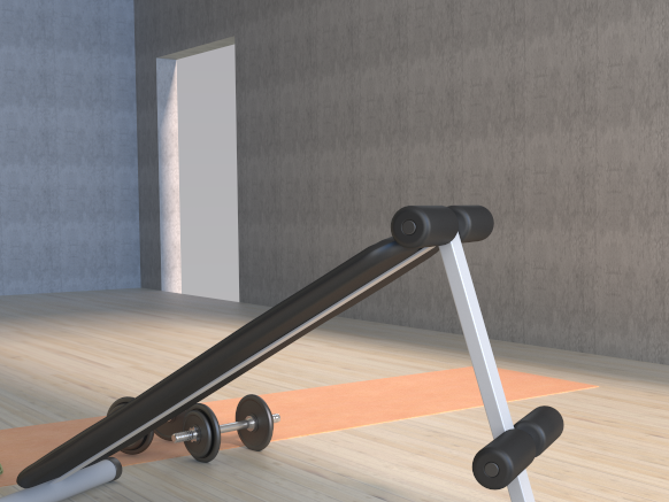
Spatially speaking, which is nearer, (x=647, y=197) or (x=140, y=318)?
(x=647, y=197)

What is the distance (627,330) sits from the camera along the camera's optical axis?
4.83 metres

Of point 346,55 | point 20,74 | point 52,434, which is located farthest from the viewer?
point 20,74

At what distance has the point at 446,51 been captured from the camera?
19.3ft

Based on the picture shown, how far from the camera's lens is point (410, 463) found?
294 centimetres

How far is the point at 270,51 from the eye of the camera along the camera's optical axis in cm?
751

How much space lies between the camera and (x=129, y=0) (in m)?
9.46

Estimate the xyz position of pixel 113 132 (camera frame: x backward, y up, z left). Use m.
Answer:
(-9.41, 1.07, 1.99)

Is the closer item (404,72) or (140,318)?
(404,72)

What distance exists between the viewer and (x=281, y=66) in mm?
7393

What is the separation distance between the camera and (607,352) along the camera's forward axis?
194 inches

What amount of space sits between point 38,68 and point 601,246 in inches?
229

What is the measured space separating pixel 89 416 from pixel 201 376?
1.64m

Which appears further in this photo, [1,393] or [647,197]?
[647,197]

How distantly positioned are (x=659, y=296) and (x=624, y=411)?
1.21 metres

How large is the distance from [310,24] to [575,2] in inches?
96.0

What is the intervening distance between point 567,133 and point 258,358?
10.3 ft

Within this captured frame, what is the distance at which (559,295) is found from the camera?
5191mm

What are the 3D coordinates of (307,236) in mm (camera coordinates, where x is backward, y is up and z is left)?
(-7181, 104, 186)

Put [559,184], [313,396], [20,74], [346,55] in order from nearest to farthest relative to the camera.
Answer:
[313,396] < [559,184] < [346,55] < [20,74]

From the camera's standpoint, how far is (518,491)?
2042 millimetres

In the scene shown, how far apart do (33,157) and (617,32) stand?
576 cm

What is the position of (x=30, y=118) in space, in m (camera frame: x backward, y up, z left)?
(-9.00, 1.13, 2.61)
